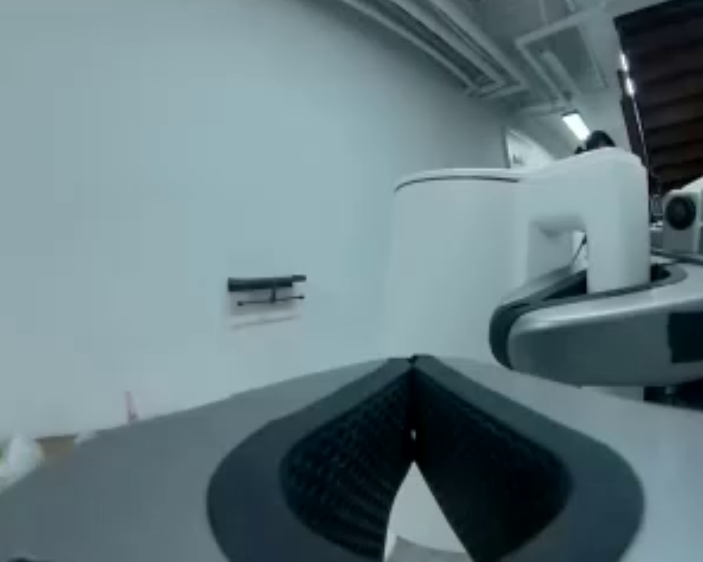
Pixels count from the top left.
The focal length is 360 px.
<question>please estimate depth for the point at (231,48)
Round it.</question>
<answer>Maybe 119 cm.</answer>
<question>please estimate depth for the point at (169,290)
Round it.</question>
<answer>Maybe 111 cm.</answer>
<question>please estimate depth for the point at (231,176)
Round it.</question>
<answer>Maybe 124 cm.</answer>
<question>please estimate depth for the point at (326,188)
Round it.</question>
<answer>Maybe 153 cm.</answer>
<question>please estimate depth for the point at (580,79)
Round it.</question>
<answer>Maybe 257 cm.</answer>
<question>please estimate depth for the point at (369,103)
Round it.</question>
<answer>Maybe 172 cm.</answer>
